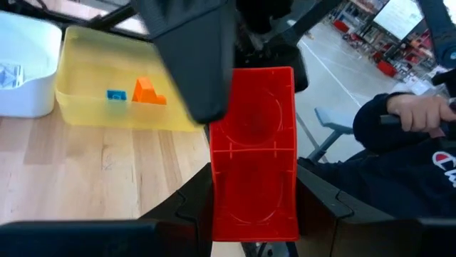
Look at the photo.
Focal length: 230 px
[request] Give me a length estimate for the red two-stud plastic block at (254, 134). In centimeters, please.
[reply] 6.2
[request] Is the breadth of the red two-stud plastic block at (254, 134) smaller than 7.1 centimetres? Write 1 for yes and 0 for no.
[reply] 1
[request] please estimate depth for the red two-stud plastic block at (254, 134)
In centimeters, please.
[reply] 8.5
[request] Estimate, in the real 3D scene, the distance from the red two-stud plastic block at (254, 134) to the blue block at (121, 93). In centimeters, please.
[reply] 38.6
